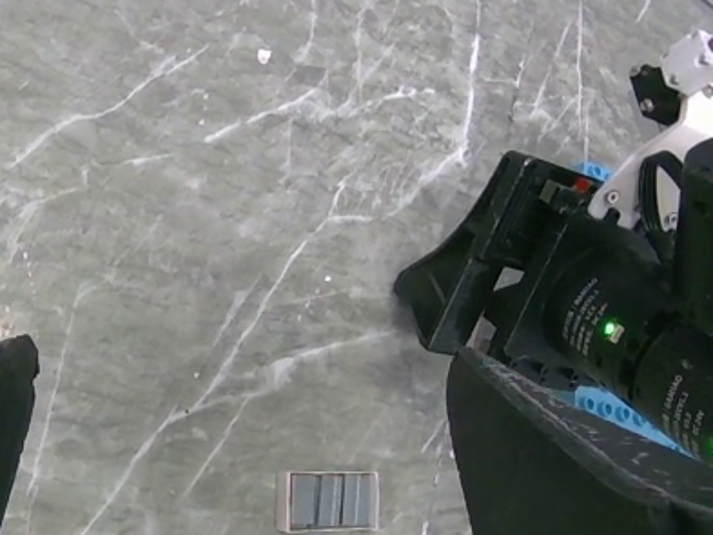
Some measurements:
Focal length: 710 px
| the point at (632,254) camera depth | 12.3 inches |
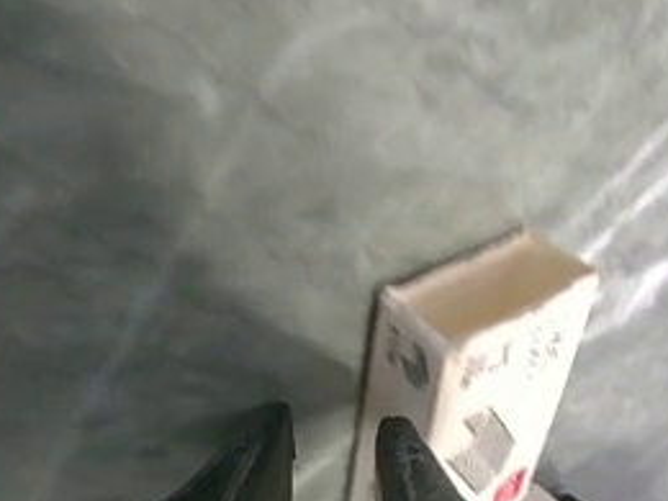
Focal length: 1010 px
| the point at (350,24) camera depth | 4.5 inches |
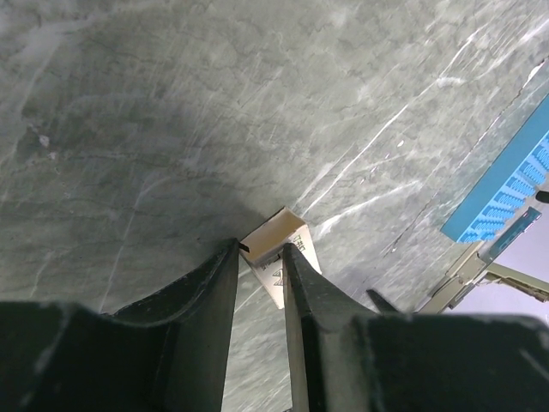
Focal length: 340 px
| the point at (165,265) camera depth | 5.3 inches |
